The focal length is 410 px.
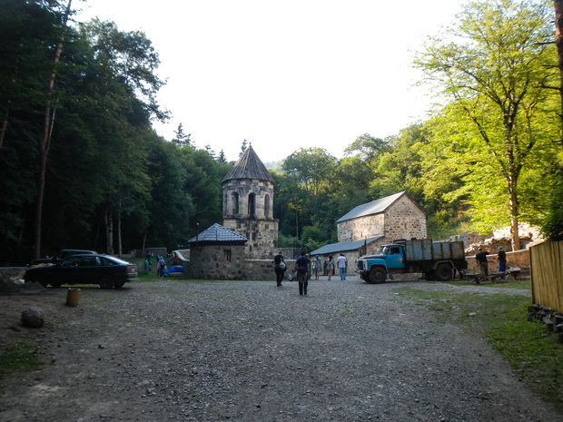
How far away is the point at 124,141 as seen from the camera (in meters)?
24.4

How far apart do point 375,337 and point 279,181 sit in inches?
2682

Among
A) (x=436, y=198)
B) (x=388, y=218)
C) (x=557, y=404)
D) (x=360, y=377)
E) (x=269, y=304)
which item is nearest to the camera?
(x=557, y=404)

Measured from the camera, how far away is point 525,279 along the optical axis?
19.0 meters

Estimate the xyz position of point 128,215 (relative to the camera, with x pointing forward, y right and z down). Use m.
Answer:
(35.12, -13.25, 0.39)

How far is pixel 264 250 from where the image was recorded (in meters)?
39.3

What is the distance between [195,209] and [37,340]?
52.1 meters

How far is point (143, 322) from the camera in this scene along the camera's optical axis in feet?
31.6

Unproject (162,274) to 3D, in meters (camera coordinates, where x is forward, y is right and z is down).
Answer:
(27.70, -8.10, 4.34)

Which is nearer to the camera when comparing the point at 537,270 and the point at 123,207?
the point at 537,270

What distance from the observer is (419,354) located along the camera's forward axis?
711cm

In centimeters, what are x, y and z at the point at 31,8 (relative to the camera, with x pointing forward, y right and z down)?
(924, -570, -462)

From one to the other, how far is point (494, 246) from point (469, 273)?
5.22 m

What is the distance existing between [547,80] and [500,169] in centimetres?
454

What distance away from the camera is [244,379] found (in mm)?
5855

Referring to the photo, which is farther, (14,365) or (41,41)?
(41,41)

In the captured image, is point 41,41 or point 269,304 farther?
point 269,304

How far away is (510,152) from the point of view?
20.6 meters

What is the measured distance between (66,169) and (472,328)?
21.4 meters

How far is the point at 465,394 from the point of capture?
5.28 meters

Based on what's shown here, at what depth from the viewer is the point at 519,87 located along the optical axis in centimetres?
1992

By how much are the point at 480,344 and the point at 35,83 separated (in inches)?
436

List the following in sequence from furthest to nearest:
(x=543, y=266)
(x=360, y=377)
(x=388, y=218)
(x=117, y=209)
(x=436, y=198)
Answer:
(x=436, y=198) > (x=388, y=218) > (x=117, y=209) > (x=543, y=266) > (x=360, y=377)
